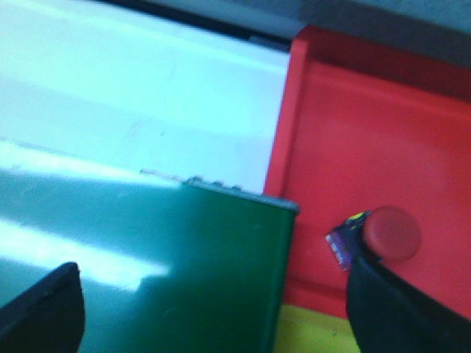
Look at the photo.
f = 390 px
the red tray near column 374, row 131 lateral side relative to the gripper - right
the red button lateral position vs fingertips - right 11.5 cm
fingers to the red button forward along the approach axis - 13.7 cm
